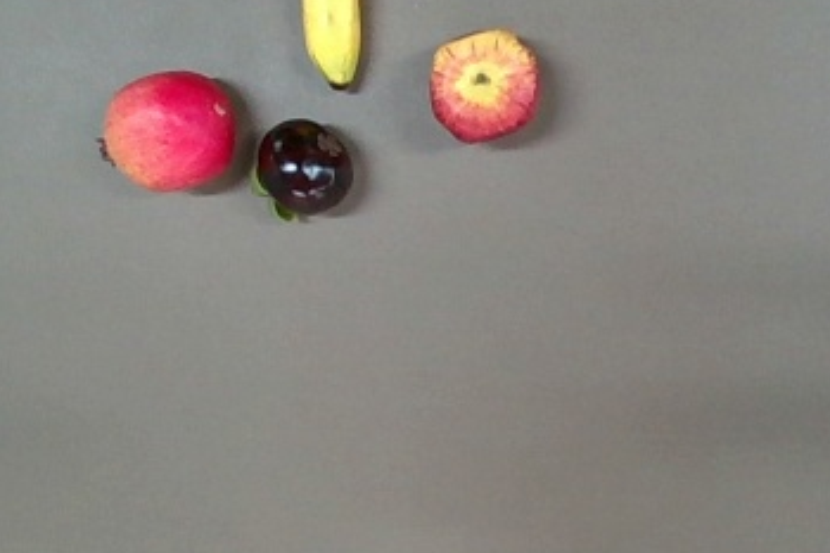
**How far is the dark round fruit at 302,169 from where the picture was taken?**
~572 mm

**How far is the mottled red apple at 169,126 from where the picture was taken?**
~556 mm

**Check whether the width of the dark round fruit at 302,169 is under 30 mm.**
no

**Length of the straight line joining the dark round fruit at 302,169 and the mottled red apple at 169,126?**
~83 mm

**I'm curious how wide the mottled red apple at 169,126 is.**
~79 mm

